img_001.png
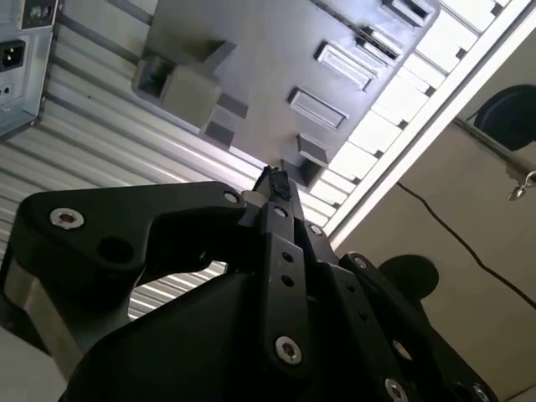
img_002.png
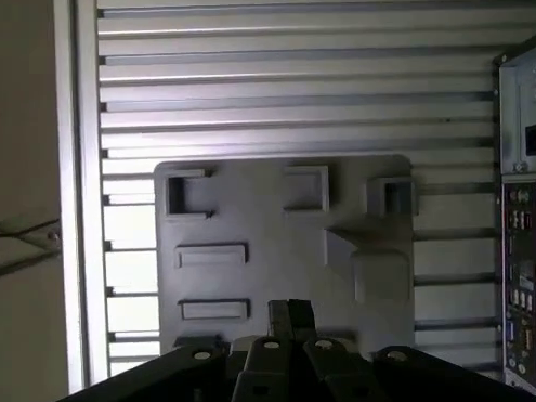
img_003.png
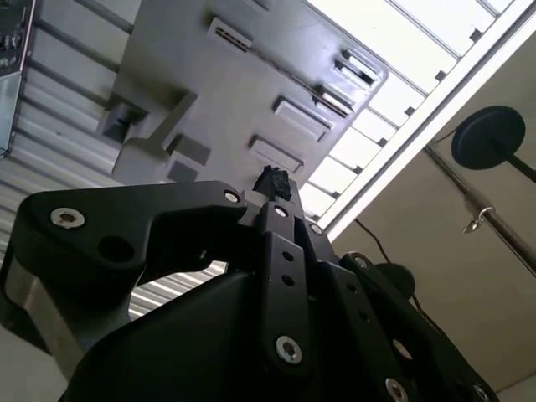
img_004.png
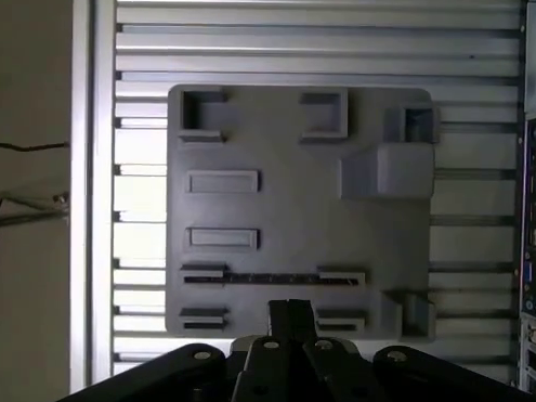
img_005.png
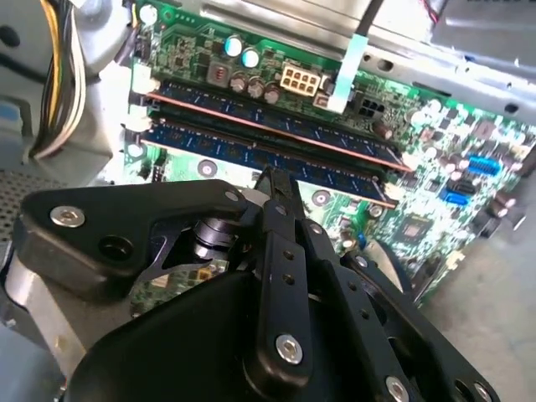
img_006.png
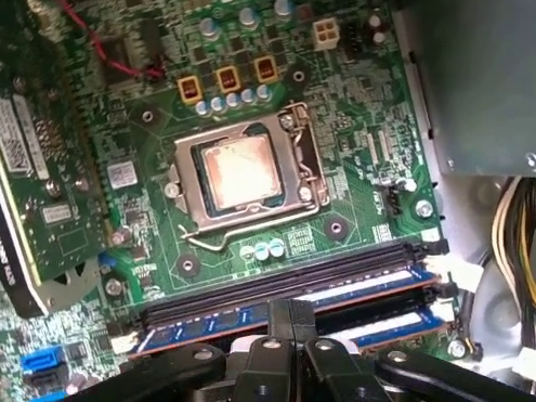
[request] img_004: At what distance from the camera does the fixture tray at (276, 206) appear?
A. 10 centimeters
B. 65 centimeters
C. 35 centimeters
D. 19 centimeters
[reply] C
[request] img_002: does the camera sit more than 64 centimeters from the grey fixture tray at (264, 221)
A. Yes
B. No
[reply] B
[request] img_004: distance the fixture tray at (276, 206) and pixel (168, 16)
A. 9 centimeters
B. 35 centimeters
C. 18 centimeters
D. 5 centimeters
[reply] C
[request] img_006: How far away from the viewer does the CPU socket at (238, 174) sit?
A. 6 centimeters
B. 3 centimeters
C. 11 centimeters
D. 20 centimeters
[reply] D
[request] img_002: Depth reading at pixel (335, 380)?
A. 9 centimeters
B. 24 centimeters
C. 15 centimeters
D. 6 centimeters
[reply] A
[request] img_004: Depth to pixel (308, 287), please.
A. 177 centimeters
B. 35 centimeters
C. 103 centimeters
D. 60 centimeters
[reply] B
